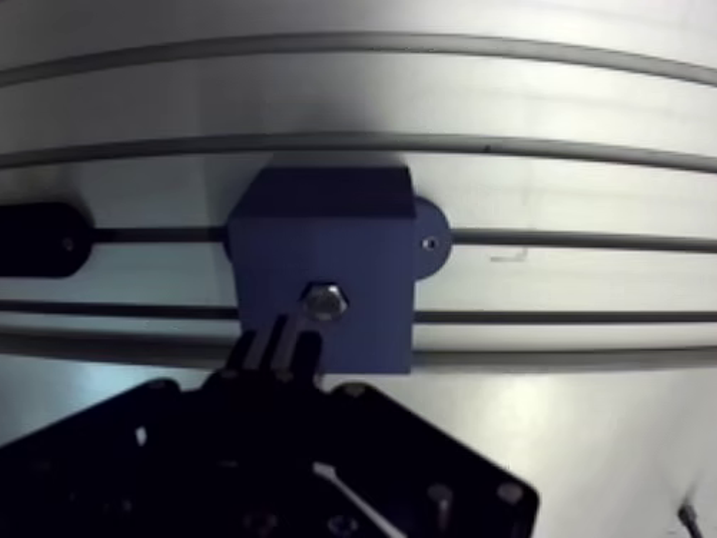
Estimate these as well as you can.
Estimate depth: the point at 689,83. Write numbers in words.
twenty-four centimetres
Tell me the distance between the point at 256,309 and the point at 591,232. Write numbers in words.
eighteen centimetres
Looking at this photo, what's the depth of the point at 591,232? Write numbers in words.
twenty-eight centimetres
